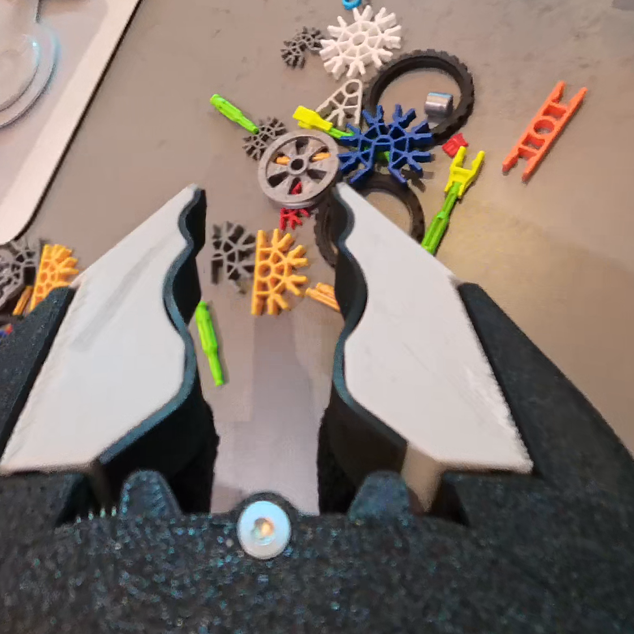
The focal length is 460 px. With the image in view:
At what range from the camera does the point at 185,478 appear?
19.2 centimetres

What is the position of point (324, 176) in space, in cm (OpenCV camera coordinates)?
(0.3, -6.4, 19.4)

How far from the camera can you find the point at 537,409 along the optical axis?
76mm

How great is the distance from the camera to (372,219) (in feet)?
0.374

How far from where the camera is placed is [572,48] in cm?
17.2

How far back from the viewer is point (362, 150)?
0.182 metres

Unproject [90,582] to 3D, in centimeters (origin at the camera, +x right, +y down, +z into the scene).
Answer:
(-2.4, 2.7, 5.1)

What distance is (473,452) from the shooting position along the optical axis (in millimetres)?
70

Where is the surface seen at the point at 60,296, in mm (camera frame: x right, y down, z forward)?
(-51, -5, 86)

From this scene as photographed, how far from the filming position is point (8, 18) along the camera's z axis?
0.289m

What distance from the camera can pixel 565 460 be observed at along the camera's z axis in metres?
0.070

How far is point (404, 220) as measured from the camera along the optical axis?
0.604 ft
